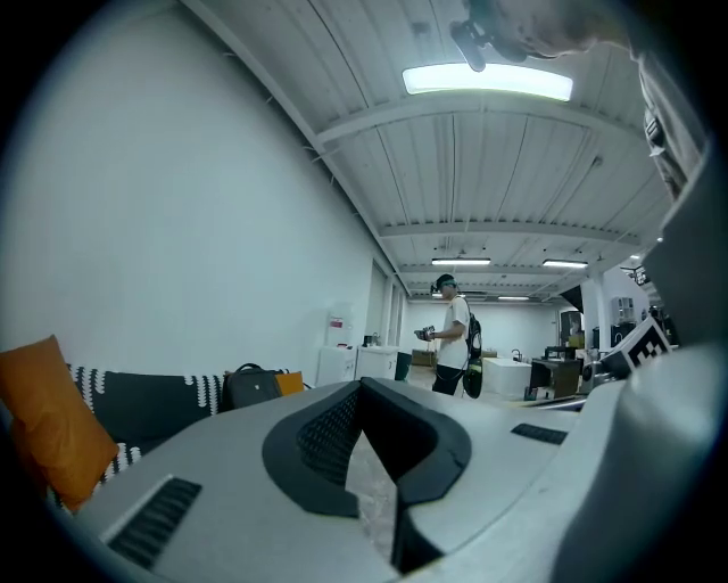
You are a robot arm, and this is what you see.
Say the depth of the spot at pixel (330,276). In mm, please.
1961 mm or so.

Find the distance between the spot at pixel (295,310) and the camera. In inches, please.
It's roughly 58.0 in from the lens.

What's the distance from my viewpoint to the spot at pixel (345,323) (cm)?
186.5 cm or so.

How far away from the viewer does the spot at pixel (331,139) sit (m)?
The depth is 1.284 m.

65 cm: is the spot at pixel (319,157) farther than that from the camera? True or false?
True

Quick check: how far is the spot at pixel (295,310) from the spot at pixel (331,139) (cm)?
About 164.8 cm apart.

